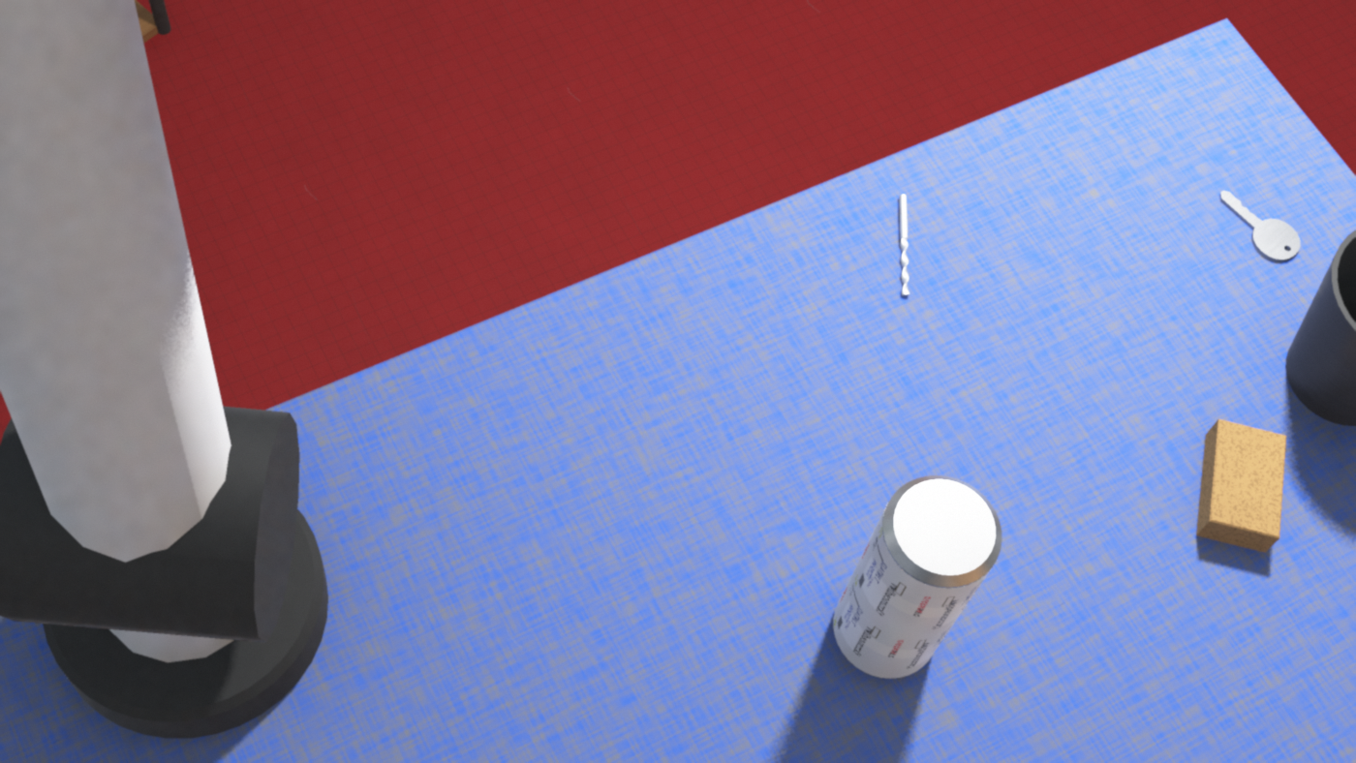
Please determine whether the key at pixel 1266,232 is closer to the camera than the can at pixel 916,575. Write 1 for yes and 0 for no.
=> 0
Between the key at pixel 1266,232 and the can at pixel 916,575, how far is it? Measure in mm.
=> 392 mm
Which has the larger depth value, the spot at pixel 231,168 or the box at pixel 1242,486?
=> the spot at pixel 231,168
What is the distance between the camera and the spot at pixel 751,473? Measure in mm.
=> 908 mm
